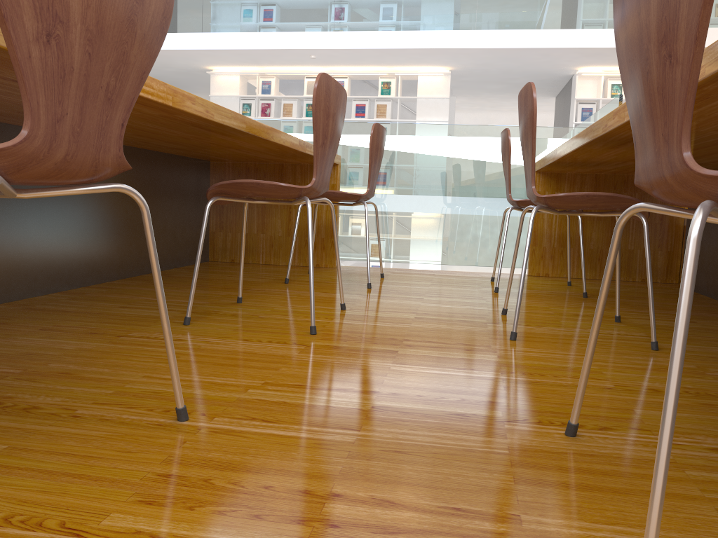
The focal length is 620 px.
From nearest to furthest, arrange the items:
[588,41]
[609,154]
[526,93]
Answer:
[526,93] → [609,154] → [588,41]

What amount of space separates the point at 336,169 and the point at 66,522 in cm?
278

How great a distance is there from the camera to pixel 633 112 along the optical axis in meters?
0.80

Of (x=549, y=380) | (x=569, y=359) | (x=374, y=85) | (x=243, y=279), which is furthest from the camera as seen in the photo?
(x=374, y=85)

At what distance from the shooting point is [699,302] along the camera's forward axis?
2.54 metres

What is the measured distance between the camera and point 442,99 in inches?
355

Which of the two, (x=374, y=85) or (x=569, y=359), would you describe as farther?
(x=374, y=85)

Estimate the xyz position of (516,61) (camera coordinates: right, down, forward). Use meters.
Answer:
(2.11, -2.78, 8.32)

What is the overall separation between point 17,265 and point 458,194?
2193mm

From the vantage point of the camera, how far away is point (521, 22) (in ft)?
25.3

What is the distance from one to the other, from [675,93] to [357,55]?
8.16 m

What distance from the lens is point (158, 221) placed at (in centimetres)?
289

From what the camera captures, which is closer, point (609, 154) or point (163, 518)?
point (163, 518)

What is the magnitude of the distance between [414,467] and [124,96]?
0.62 metres

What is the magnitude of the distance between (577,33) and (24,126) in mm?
7941

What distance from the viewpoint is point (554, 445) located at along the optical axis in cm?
93

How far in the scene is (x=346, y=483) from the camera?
2.56 feet

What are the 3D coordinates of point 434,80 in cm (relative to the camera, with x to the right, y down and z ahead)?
(109, -274, 901)

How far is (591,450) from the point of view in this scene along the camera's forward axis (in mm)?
921

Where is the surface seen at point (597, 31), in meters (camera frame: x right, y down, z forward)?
(2.86, -2.85, 7.46)

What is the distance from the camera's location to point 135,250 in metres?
2.70

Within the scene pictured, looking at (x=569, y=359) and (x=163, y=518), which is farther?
(x=569, y=359)

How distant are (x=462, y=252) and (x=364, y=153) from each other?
0.77m
